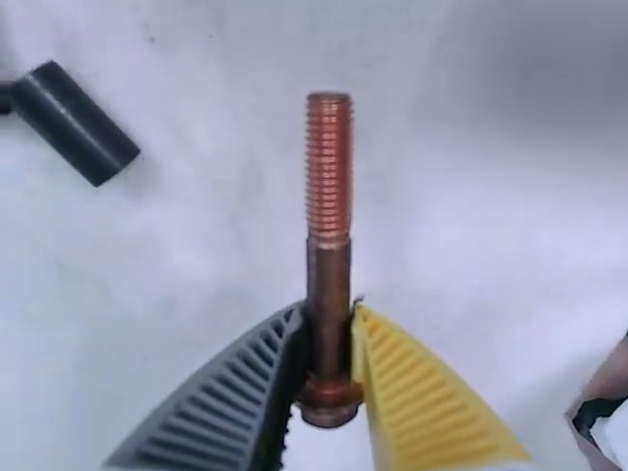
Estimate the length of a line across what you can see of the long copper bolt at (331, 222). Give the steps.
True span ~ 7.9 cm
Endpoints: (331, 92), (331, 427)
Span in pixels = 427 - 92 = 335 px
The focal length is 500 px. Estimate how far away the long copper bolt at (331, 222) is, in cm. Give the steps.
Distance = focal length * true span / span in pixels = 500 * 7.9 / 335 = 11.8 cm
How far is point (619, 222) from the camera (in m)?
0.193
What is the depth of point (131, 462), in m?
0.080
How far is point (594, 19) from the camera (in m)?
0.160
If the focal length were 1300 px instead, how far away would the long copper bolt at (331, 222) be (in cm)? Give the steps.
Distance = focal length * true span / span in pixels = 1300 * 7.9 / 335 = 30.7 cm
